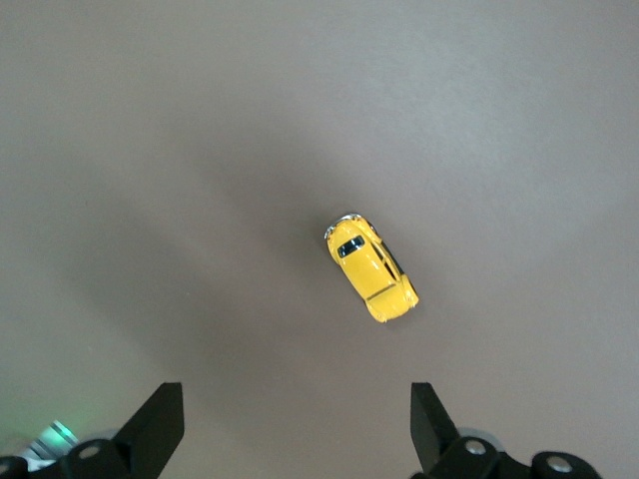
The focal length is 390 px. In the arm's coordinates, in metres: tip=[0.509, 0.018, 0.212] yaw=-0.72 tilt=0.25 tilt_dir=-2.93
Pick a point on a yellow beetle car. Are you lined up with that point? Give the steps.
Yellow beetle car: pixel (369, 265)
Spot straight below the gripper: (343, 252)
Gap right in the image ≈ 0.023 m
Gap up in the image ≈ -0.010 m
Image right, in the arm's axes = (cos(yaw), sin(yaw)) = (cos(-0.72), sin(-0.72)) = (0.752, -0.659)
Image up, in the arm's axes = (-sin(yaw), cos(yaw)) = (0.659, 0.752)
Move = gap right × image right + gap up × image up = 0.023 × (0.752, -0.659) + (-0.010) × (0.659, 0.752) = (0.011, -0.023) m
Target = tip + move = (0.509, 0.018) + (0.011, -0.023) = (0.520, -0.005) m
Length of the move = √(0.011² + (-0.023)²) = 0.025 m
Lined up (within 0.02 m)? 0.025 ≥ 0.02, so no
